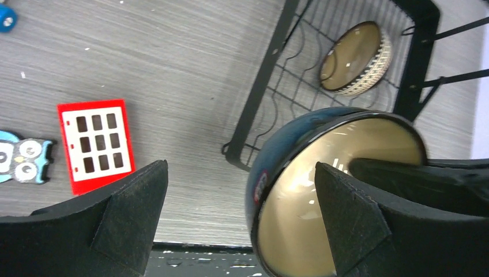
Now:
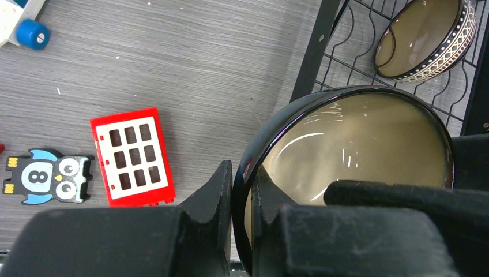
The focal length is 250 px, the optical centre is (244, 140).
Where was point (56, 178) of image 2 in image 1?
[16, 159]
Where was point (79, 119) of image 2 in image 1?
[43, 104]
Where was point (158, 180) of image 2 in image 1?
[121, 165]
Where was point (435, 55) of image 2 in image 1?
[361, 76]
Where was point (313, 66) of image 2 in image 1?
[266, 75]
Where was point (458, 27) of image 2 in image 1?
[377, 56]
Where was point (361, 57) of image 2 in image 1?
[309, 71]
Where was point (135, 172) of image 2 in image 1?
[100, 157]
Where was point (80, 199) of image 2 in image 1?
[40, 181]
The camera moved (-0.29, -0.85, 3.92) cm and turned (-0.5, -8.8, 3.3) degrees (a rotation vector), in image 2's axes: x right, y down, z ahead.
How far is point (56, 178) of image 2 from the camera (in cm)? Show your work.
Match in image 1: (16, 159)
Lens distortion: small
With the camera's turn undone = (16, 159) rotated by (0.5, 8.8, -3.3) degrees = (79, 165)
Parallax in x = 79 - 56 = 23 px
Pixels from centre = 79 - 244 = -165 px
Depth = (focal length · move right - pixels from centre · move ahead) / parallax = (250 · (-0.29) - (-165) · 3.92) / 23 = (-72.5 - (-646.8)) / 23 = 574.3 / 23 = 25.0 cm
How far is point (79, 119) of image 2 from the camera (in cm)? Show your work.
Match in image 1: (43, 104)
Lens distortion: small
With the camera's turn undone = (43, 104) rotated by (0.5, 8.8, -3.3) degrees = (98, 115)
Parallax in x = 98 - 79 = 19 px
Pixels from centre = 98 - 244 = -146 px
Depth = (focal length · move right - pixels from centre · move ahead) / parallax = (250 · (-0.29) - (-146) · 3.92) / 19 = (-72.5 - (-572.32)) / 19 = 499.82 / 19 = 26.3 cm
